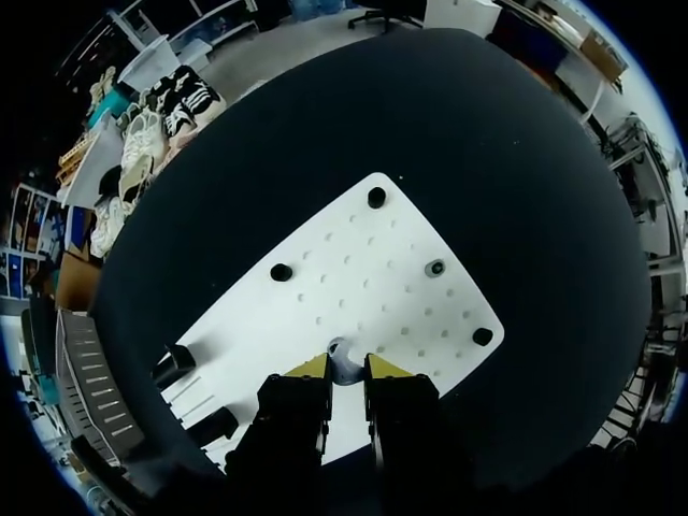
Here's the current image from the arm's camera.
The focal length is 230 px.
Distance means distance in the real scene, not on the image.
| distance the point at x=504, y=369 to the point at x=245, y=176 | 27.2 cm |
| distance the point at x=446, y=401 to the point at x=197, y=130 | 66.3 cm |
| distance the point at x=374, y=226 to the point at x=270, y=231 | 7.8 cm |
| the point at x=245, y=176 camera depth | 17.0 cm |
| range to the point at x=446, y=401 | 14.2 cm |
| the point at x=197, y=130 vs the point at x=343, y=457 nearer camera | The point at x=343, y=457 |
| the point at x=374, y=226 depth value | 15.0 cm |
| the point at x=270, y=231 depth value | 16.3 cm |
